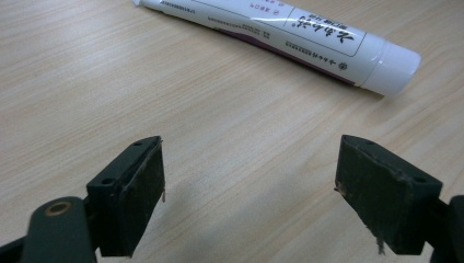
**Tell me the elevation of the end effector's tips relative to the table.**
I'd estimate 1.6 centimetres.

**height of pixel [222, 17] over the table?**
Its height is 1.6 centimetres.

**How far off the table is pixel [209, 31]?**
It's 0.0 centimetres up.

